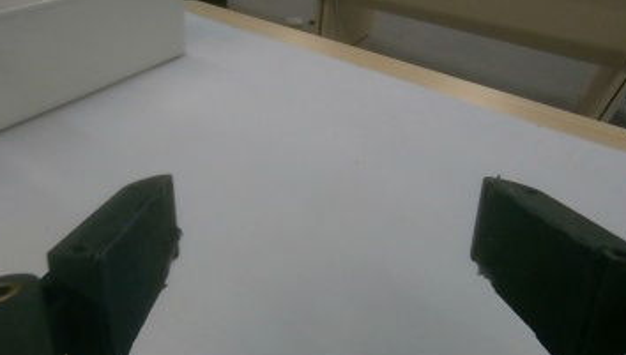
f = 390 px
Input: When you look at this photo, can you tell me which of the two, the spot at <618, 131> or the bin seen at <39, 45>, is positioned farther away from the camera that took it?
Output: The spot at <618, 131>.
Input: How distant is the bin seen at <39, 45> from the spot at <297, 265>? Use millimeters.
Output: 285 mm.
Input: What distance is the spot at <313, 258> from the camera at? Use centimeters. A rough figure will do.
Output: 25 cm.
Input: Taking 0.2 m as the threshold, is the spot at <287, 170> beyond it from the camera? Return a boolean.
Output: True
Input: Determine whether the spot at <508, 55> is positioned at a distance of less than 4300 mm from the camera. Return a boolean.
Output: True
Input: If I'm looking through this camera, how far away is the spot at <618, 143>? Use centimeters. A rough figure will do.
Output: 41 cm.
